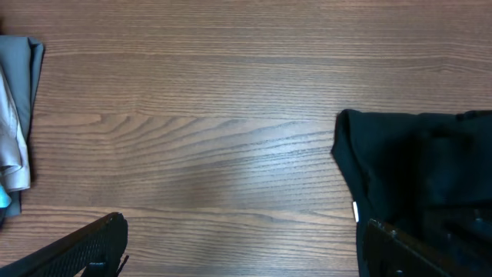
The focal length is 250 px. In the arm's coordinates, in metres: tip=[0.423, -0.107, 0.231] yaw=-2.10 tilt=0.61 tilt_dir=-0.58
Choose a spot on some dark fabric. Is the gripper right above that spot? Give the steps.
Dark fabric: at (413, 158)
Going straight down, the gripper lands at: (239, 192)
Gap right in the picture ≈ 0.231 m
Gap up in the picture ≈ 0.045 m
Picture right, in the arm's axes = (cos(yaw), sin(yaw)) = (cos(-2.10), sin(-2.10)) = (-0.505, -0.863)
Picture up, in the arm's axes = (-sin(yaw), cos(yaw)) = (0.863, -0.505)
Move = gap right · picture right + gap up · picture up = 0.231 · (-0.505, -0.863) + 0.045 · (0.863, -0.505) = (-0.078, -0.222) m
Target = tip + move = (0.423, -0.107) + (-0.078, -0.222) = (0.345, -0.329) m
Length of the move = √((-0.078)² + (-0.222)²) = 0.235 m
Lined up (within 0.02 m)? 0.235 ≥ 0.02, so no
